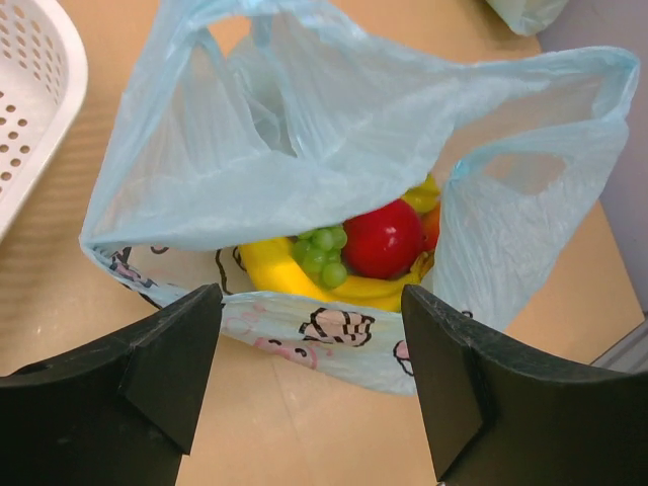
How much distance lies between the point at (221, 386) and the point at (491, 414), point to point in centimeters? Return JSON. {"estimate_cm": 28.0}
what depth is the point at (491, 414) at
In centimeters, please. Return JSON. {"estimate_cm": 7.3}
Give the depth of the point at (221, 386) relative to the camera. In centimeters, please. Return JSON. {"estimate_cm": 31.5}
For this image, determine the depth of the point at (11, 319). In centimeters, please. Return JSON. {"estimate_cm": 26.5}
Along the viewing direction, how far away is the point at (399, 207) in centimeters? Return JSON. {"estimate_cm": 35.4}
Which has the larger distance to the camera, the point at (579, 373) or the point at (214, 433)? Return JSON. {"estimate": "point at (214, 433)"}
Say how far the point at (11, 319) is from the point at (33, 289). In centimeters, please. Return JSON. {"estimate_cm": 2.3}
